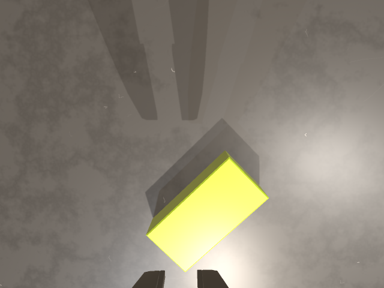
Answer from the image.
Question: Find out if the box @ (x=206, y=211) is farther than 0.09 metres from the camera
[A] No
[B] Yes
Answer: [B]

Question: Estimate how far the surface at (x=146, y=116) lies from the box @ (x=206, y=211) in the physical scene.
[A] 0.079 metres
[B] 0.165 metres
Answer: [A]

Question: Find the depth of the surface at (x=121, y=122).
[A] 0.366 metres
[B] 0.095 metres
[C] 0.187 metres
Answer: [C]

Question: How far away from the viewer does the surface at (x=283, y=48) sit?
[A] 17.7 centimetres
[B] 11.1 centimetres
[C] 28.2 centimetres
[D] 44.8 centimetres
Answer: [A]

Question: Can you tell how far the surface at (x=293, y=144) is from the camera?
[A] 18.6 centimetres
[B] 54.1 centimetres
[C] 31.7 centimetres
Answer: [A]

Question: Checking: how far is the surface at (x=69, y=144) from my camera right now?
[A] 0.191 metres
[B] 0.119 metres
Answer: [A]

